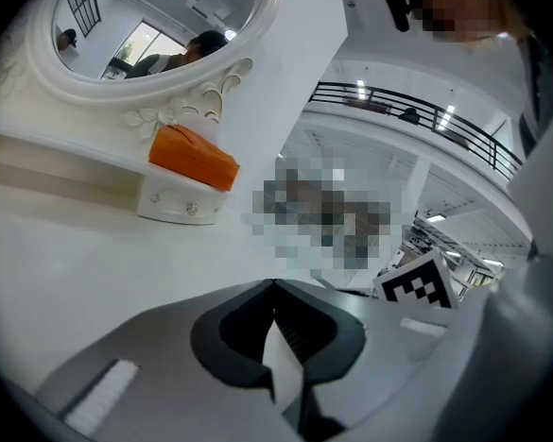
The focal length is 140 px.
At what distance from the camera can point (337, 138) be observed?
248.6 centimetres

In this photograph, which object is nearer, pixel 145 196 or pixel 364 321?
pixel 364 321

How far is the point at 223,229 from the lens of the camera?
1.086ft

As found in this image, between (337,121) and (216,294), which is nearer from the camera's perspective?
(216,294)

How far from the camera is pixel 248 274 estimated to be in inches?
9.23

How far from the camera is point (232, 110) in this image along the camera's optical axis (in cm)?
30.5

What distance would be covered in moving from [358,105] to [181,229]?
3479 mm

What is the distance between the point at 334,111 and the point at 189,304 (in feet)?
10.093

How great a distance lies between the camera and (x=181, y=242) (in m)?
0.210

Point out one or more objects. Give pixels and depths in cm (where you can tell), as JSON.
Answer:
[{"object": "white table", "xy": [61, 256]}, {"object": "oval mirror", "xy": [156, 25]}, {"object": "orange box", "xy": [194, 158], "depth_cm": 20.4}]

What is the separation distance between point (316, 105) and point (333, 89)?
2.633ft

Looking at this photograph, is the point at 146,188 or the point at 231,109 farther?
the point at 231,109

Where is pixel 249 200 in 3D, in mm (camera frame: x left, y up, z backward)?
(119, 88, -606)

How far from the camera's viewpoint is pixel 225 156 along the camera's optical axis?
243mm

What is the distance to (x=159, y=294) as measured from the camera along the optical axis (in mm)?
117

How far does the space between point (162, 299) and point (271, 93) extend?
573 mm

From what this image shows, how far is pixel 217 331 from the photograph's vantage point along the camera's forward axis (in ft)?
0.162

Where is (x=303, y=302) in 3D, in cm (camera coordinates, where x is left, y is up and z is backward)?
(-1.6, -4.7, -7.6)
